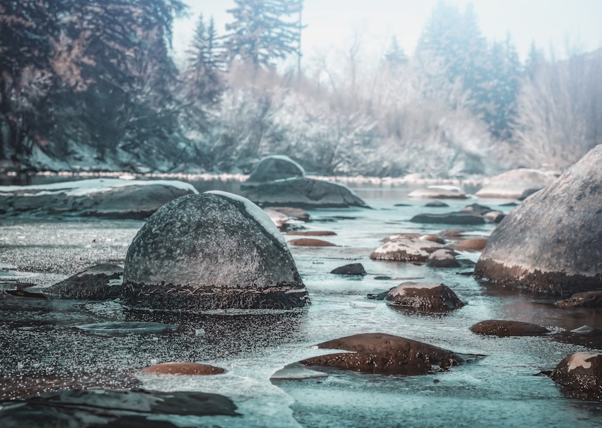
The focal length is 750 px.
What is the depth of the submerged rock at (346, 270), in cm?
648.8
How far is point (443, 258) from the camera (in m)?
7.172
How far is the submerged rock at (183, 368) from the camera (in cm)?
317.4
